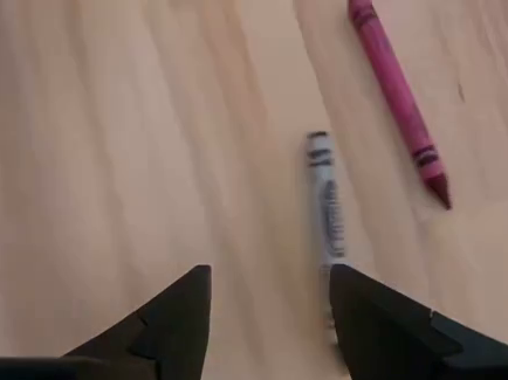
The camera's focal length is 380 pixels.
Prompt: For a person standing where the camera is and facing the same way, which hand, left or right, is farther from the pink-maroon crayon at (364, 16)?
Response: left

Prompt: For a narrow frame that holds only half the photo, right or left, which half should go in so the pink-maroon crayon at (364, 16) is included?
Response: right

